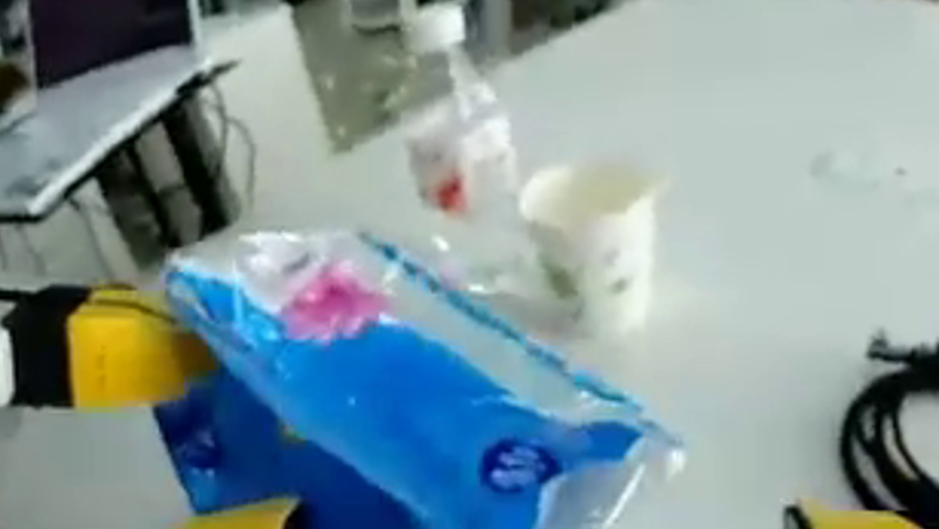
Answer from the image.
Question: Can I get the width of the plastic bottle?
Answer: 2.0 inches

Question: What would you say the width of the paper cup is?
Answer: 2.4 inches

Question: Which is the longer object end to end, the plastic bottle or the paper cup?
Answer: The plastic bottle

